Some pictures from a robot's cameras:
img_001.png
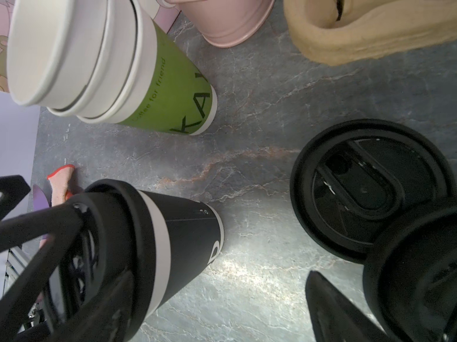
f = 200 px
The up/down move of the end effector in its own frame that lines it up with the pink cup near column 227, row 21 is 12.1 centimeters up.
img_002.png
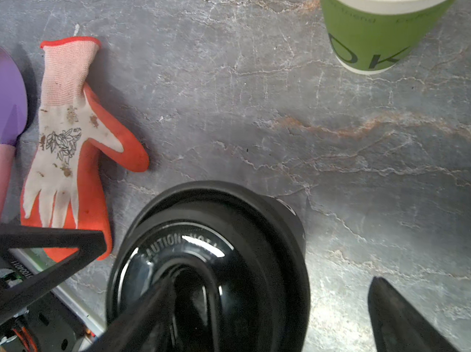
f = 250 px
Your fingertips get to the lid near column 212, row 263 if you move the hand 2.0 centimeters to the left, 1.9 centimeters up and 0.3 centimeters back.
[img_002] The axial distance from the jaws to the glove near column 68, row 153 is 15.6 centimeters.
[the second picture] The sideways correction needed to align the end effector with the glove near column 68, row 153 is 20.2 centimeters to the left.
